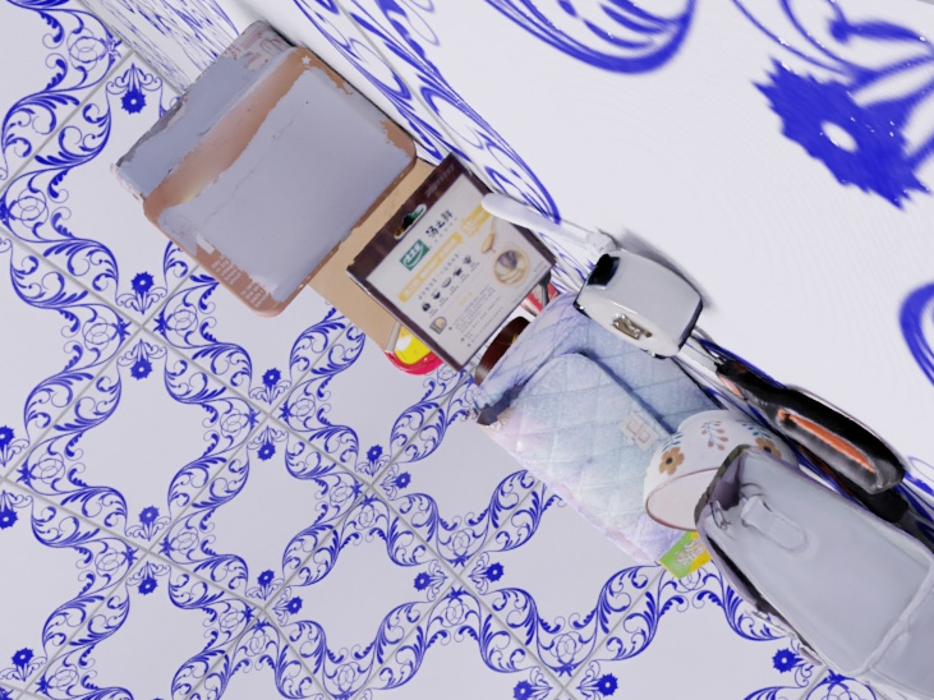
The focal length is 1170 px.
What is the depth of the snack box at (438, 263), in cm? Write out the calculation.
Edges: (487, 186), (381, 304)
Physical span across the line of sight: about 11.5 cm
Span in pixels = sqrt((487 - 381)^2 + (304 - 186)^2) = 159 px
Distance = focal length * physical span / span in pixels = 1170 * 11.5 / 159 = 84.6 cm
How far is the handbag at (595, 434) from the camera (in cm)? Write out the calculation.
Edges: (485, 376), (706, 561)
Physical span across the line of sight: about 21.7 cm
Span in pixels = sqrt((706 - 485)^2 + (561 - 376)^2) = 288 px
Distance = focal length * physical span / span in pixels = 1170 * 21.7 / 288 = 88.2 cm
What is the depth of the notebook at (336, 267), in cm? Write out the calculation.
Edges: (434, 167), (323, 298)
Physical span across the line of sight: about 14.6 cm
Span in pixels = sqrt((434 - 323)^2 + (298 - 167)^2) = 172 px
Distance = focal length * physical span / span in pixels = 1170 * 14.6 / 172 = 99.3 cm
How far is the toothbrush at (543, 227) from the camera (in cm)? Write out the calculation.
Edges: (484, 196), (612, 252)
Physical span across the line of sight: about 8.9 cm
Span in pixels = sqrt((612 - 484)^2 + (252 - 196)^2) = 140 px
Distance = focal length * physical span / span in pixels = 1170 * 8.9 / 140 = 74.4 cm
